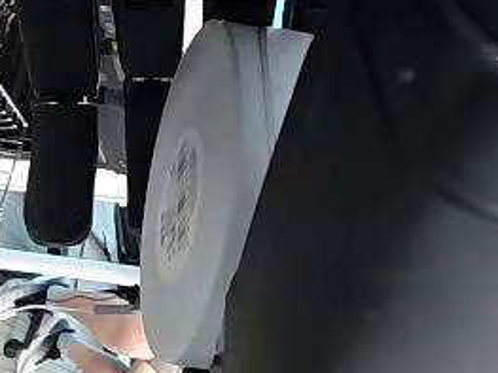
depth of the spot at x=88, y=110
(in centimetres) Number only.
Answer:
14.2
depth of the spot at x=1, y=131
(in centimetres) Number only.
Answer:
70.4
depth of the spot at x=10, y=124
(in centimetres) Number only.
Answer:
69.4
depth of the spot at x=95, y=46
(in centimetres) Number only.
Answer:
12.9
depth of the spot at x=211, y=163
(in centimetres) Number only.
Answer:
9.5
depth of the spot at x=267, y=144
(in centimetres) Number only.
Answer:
8.8
